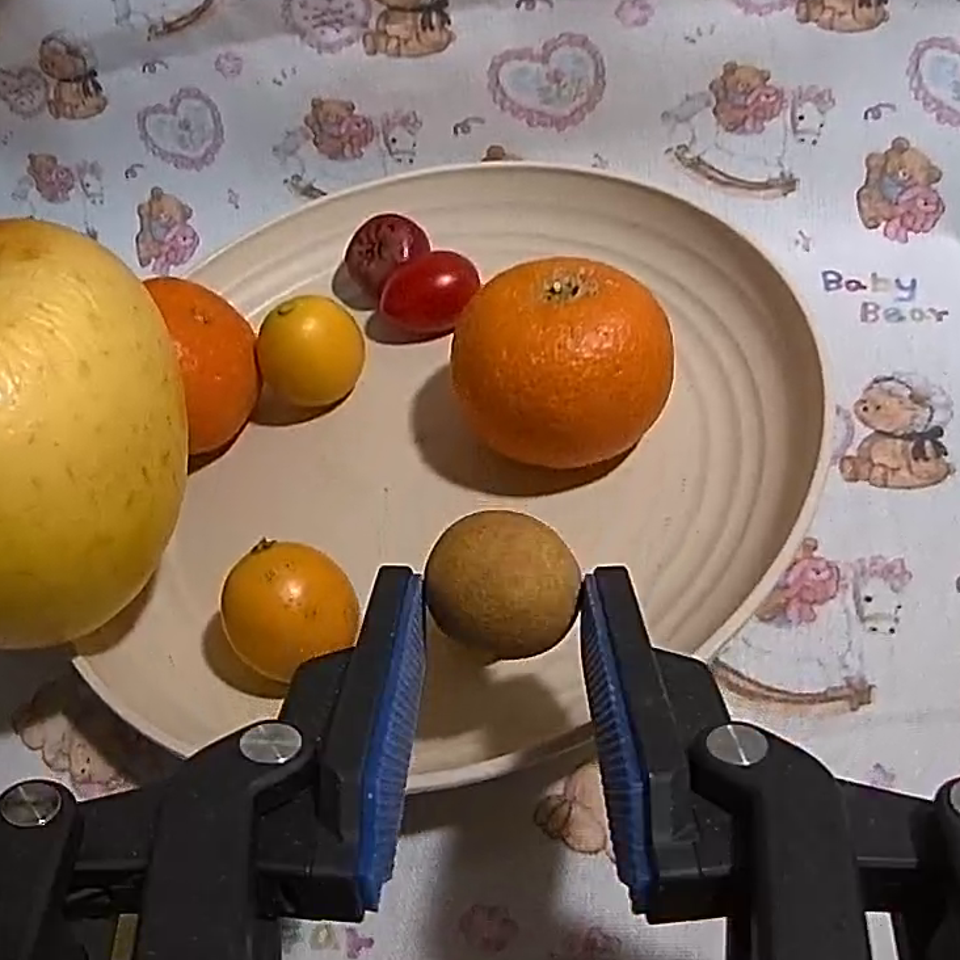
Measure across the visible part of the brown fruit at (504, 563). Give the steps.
Actual size: about 2.3 cm
Opposite edges: (488, 660), (513, 511)
Size in pixels = sqrt((513 - 488)^2 + (660 - 511)^2) = 151 px
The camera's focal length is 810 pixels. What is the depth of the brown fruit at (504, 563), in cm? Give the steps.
Distance = focal length * actual size / size in pixels = 810 * 2.3 / 151 = 12.3 cm
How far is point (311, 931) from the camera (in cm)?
12.2
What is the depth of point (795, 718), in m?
0.138
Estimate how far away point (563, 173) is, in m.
0.241
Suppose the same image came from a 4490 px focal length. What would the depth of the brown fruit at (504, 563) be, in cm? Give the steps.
Distance = focal length * actual size / size in pixels = 4490 * 2.3 / 151 = 68.4 cm
